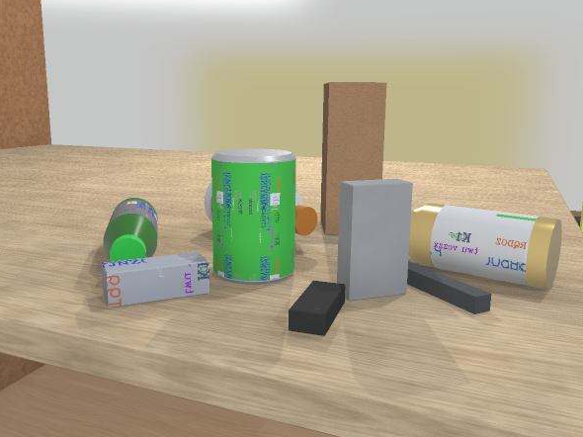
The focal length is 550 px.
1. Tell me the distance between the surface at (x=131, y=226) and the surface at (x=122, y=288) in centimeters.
8.7
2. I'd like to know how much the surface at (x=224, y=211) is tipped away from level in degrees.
90
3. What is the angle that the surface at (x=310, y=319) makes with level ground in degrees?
90
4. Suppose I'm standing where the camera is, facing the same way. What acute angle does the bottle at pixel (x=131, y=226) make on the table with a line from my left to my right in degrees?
77
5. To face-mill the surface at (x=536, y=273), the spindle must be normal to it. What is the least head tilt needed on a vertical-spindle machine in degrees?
68
